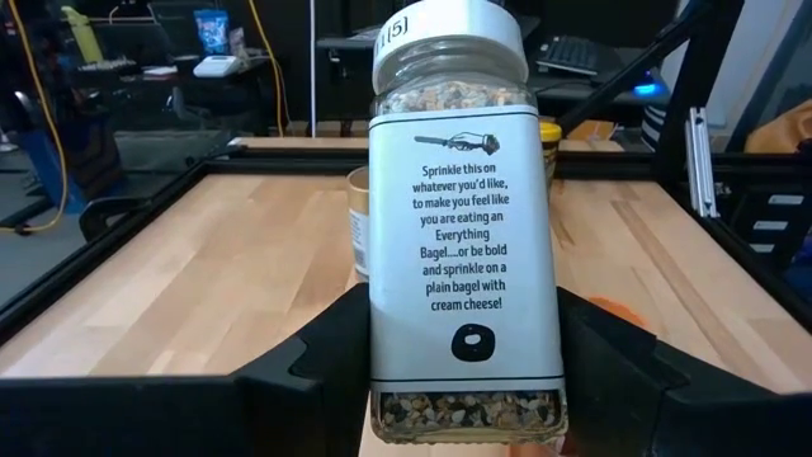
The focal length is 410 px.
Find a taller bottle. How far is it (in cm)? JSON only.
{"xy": [466, 340], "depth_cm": 8.5}
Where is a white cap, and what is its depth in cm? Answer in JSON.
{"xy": [475, 20], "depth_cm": 10.1}
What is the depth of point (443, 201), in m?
0.09
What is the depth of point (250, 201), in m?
0.59
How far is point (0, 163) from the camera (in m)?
2.81
